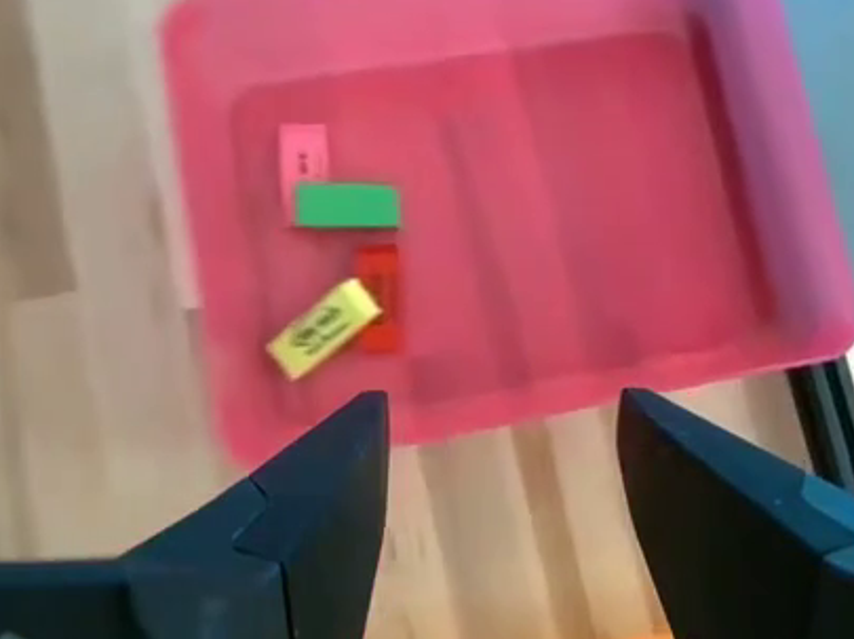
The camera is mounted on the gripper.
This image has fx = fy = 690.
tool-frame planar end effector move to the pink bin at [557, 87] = 45 millimetres to the right, then 36 millimetres up
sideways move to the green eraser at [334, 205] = 62 millimetres to the left
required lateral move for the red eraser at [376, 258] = Left
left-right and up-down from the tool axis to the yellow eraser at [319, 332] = 68 millimetres to the left, then 65 millimetres down
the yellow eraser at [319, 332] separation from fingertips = 210 millimetres
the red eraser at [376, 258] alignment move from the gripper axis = 44 millimetres to the left, then 37 millimetres down
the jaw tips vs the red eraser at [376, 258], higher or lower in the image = Lower
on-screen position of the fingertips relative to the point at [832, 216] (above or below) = Below
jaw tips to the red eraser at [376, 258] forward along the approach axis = 210 millimetres
